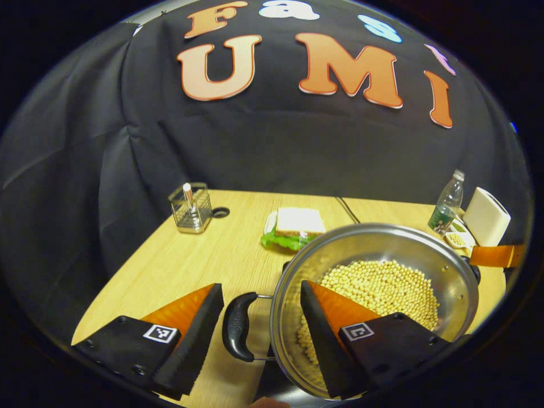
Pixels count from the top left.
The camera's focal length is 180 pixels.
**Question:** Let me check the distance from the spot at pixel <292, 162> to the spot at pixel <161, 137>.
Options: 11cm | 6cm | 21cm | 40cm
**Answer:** 40cm

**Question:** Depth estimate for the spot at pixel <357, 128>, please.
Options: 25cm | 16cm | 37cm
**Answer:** 37cm

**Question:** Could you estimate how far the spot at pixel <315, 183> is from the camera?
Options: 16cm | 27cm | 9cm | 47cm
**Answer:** 47cm

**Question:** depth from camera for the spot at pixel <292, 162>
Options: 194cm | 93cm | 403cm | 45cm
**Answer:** 45cm

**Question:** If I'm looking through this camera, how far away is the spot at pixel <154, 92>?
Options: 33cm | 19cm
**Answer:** 33cm

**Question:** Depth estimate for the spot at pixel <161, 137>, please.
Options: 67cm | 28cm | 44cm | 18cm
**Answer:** 44cm

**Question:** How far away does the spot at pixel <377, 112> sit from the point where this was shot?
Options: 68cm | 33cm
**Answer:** 33cm

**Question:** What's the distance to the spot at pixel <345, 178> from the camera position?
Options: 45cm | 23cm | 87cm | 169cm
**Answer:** 45cm

